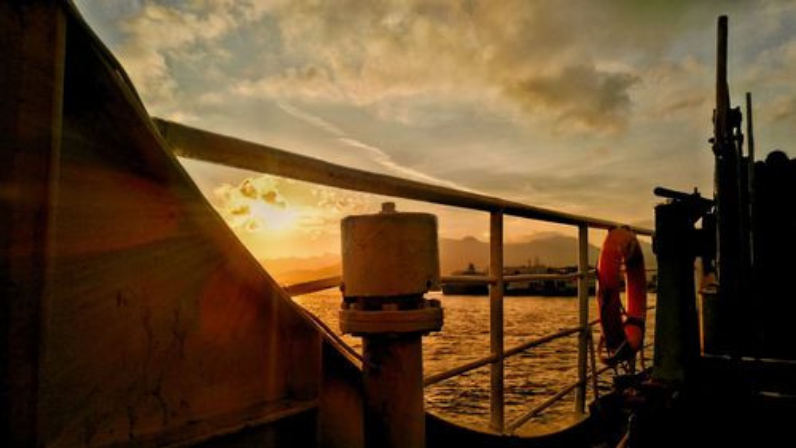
The physical length of the vertical railing post @ column 495, row 318 comes to roughly 92 cm.
The real-world width of the vertical railing post @ column 495, row 318 is close to 5 cm.
From where the picture was taken, the vertical railing post @ column 495, row 318 is about 252 cm away.
